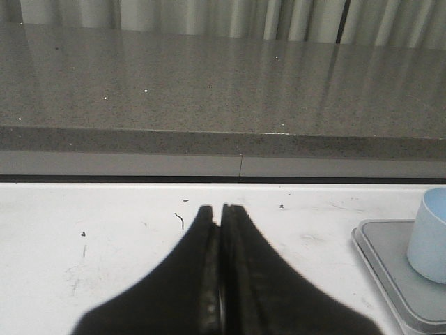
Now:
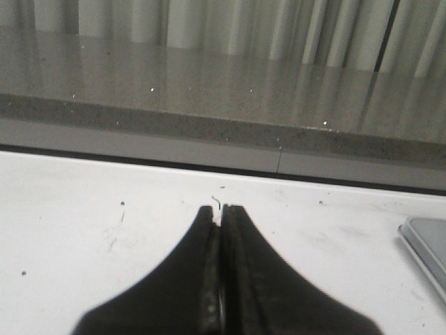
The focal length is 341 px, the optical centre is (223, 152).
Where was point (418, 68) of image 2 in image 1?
[379, 37]
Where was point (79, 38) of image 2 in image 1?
[24, 27]
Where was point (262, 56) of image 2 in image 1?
[223, 33]
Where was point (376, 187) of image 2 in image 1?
[335, 181]
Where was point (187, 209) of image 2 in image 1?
[151, 232]
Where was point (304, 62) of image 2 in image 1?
[266, 38]
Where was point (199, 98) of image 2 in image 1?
[156, 104]
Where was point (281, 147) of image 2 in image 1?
[241, 154]
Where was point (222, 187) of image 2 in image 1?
[185, 200]
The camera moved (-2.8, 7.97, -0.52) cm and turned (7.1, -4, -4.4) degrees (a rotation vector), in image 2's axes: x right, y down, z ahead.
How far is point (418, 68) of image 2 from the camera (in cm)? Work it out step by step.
Match in image 1: (379, 37)
Lens distortion: small
Without the rotation = (379, 37) rotated by (-7.1, 4, 4.4) degrees = (410, 92)
Disparity in y = 92 - 68 = 24 px
Pixels from centre = 92 - 152 = -60 px
Depth = (focal length × move down - pixels from centre × move ahead) / disparity = (341 × 7.97 - (-60) × (-0.52)) / 24 = (2717.77 - 31.2) / 24 = 2686.57 / 24 = 111.9 cm
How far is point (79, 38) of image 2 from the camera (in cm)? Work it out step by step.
Match in image 1: (24, 27)
Lens distortion: small
Without the rotation = (24, 27) rotated by (-7.1, 4, 4.4) degrees = (69, 64)
Disparity in y = 64 - 38 = 26 px
Pixels from centre = 64 - 152 = -88 px
Depth = (focal length × move down - pixels from centre × move ahead) / disparity = (341 × 7.97 - (-88) × (-0.52)) / 26 = (2717.77 - 45.76) / 26 = 2672.01 / 26 = 102.8 cm
